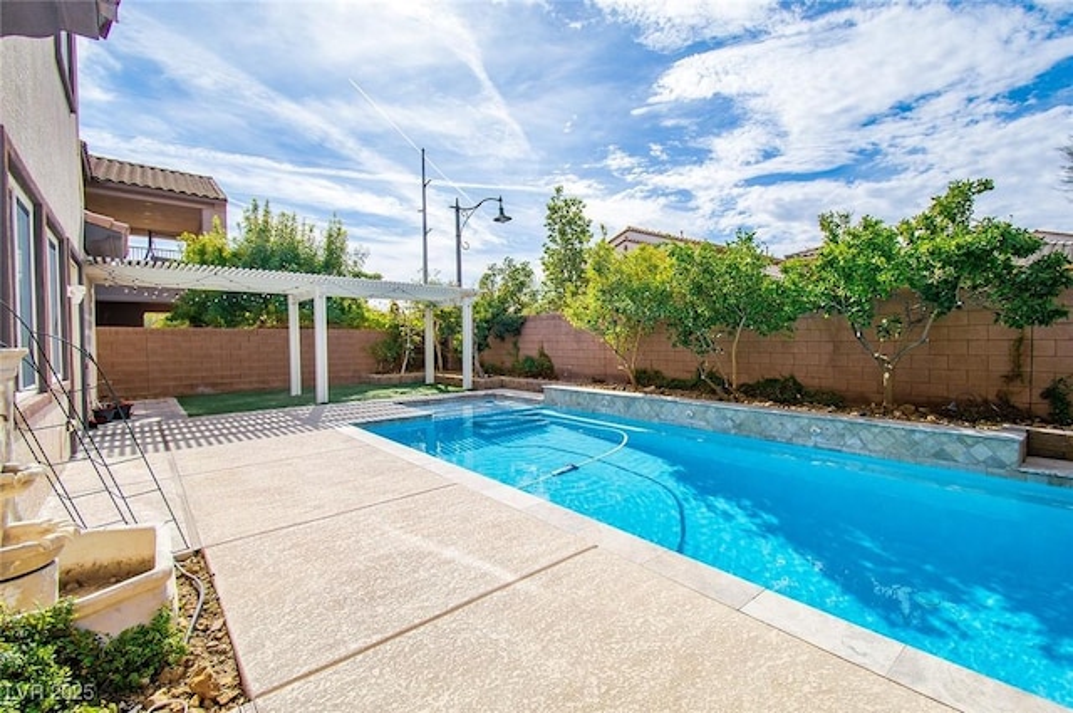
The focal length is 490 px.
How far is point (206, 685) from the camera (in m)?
2.266
